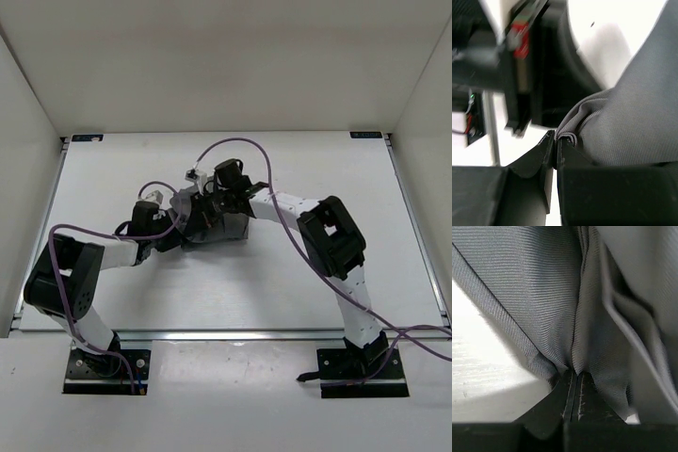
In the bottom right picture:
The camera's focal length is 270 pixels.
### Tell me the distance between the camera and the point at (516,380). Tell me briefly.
0.135 m.

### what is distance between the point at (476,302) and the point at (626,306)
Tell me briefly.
Estimated: 0.063 m.

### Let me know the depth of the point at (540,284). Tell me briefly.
Estimated at 0.123 m.

